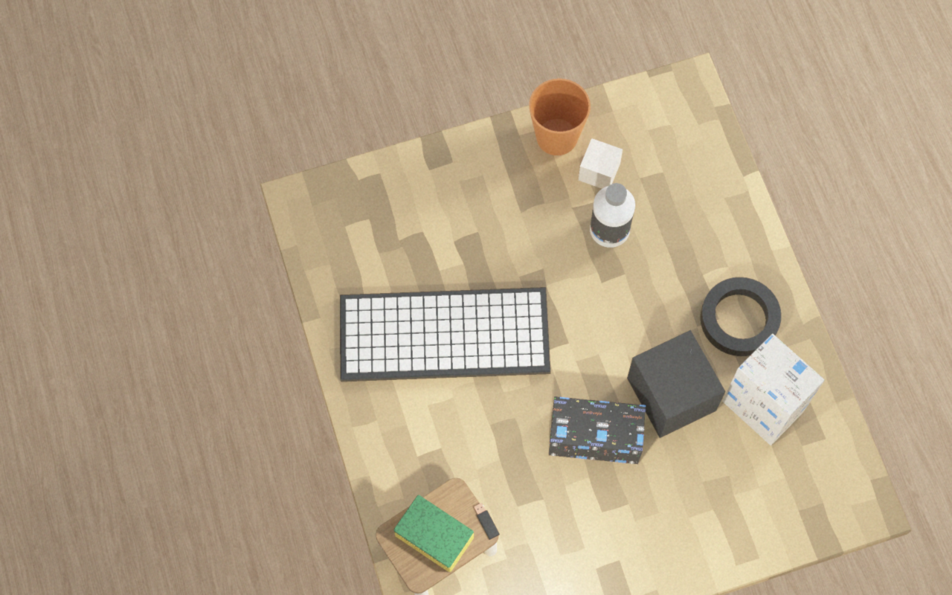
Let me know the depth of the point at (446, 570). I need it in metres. around 2.03 metres
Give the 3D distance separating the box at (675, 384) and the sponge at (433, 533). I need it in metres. around 0.39 metres
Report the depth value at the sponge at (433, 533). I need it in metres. around 2.02 metres
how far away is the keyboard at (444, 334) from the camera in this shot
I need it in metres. around 2.22 metres
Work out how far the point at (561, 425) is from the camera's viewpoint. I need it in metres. around 2.12 metres
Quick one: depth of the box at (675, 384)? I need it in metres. around 2.11 metres
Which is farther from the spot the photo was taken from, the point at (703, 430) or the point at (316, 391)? the point at (316, 391)
